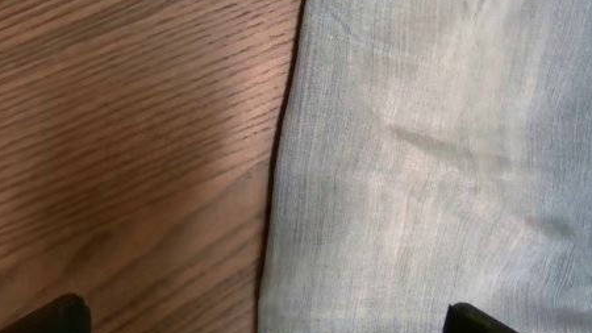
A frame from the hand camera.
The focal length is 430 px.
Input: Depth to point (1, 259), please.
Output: Looks like 191 mm.
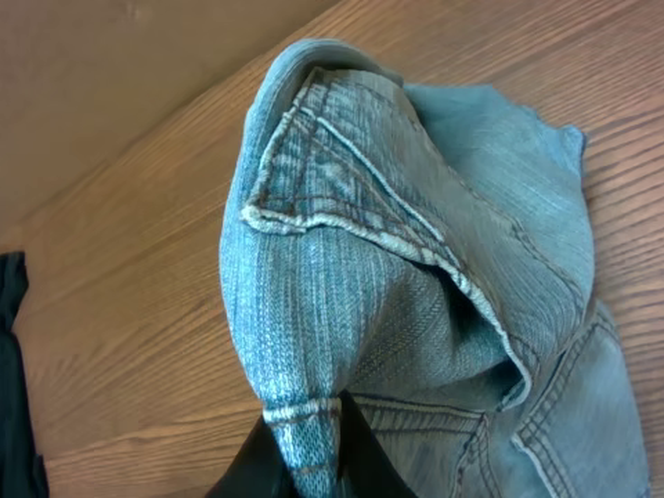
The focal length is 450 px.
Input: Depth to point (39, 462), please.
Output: Looks like 586 mm.
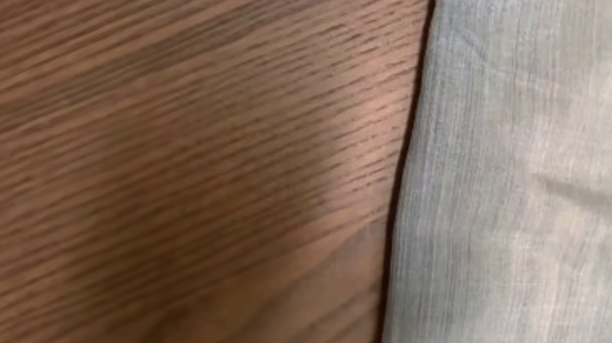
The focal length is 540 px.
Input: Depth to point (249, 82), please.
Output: Looks like 209 mm.
